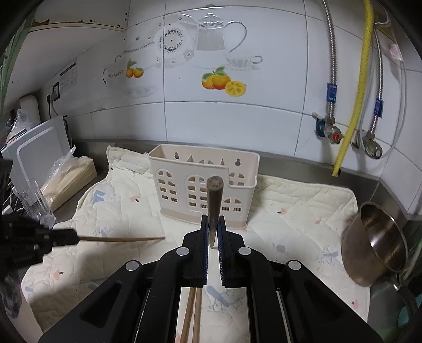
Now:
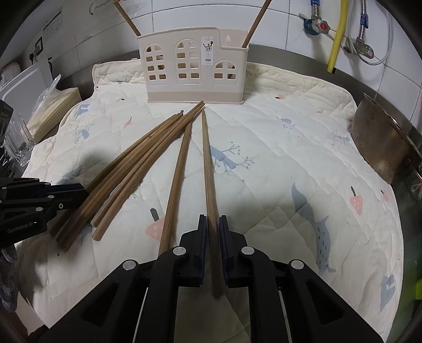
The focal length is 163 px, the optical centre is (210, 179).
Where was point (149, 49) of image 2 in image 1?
[161, 173]
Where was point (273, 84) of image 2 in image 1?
[278, 196]
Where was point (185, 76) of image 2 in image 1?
[195, 205]
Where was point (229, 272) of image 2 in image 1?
on the gripper
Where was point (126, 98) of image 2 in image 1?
[140, 197]
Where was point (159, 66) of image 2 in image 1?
[170, 191]
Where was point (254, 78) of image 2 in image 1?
[260, 191]
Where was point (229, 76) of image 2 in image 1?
[234, 209]
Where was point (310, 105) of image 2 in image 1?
[309, 216]
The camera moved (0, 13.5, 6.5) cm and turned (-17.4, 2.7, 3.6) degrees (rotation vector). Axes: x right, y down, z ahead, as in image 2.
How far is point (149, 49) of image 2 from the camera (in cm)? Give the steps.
Match in image 1: (161, 173)
Lens distortion: too large to triangulate
Depth ≈ 20.0 cm
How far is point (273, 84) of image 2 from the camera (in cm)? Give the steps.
Match in image 1: (278, 196)
Lens distortion: too large to triangulate
Depth ≈ 30.2 cm
